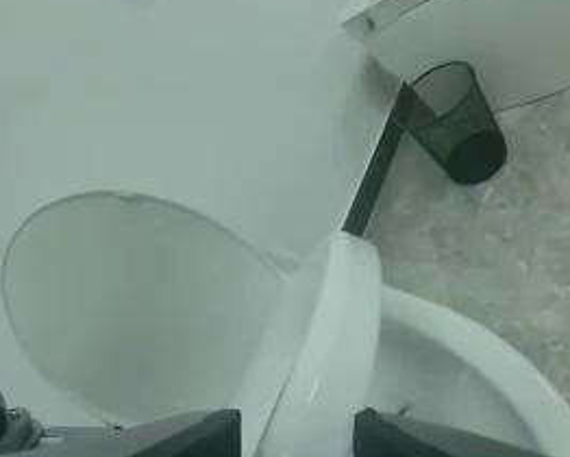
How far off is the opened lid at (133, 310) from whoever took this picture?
approx. 45.6 cm
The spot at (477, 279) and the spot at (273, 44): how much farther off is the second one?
approx. 21.6 cm
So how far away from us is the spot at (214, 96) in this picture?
approx. 82.4 cm
